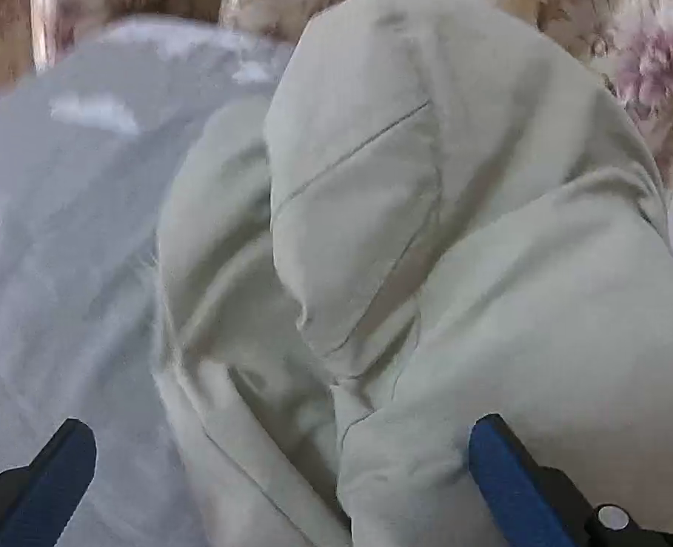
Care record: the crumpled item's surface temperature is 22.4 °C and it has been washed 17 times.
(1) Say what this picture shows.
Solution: A crumpled pale green piece of clothing with visible seams lies on a grey surface, with blue and black gripper fingers at the lower edges and a floral pattern behind.
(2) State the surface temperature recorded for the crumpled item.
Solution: 22.4 °C
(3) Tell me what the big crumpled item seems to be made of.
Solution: Woven fabric, perhaps cotton
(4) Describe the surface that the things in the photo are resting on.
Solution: They seem to be resting on a grey cloth-like surface, with floral-patterned fabric behind it.
(5) Okay, point (539,392) versus point (153,395): which one's closer to the camera?
Solution: point (539,392)
